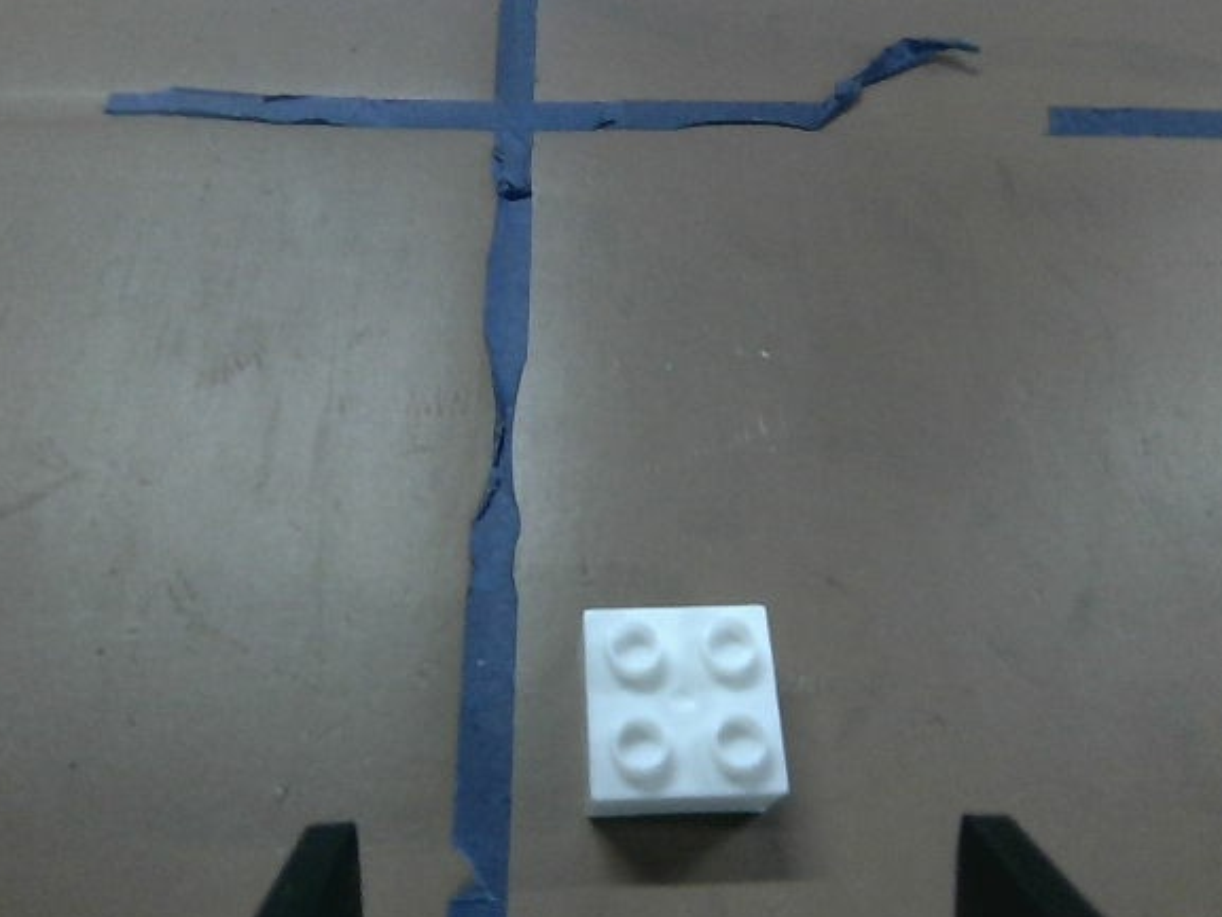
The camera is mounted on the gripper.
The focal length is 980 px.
the block span across: 3 cm.
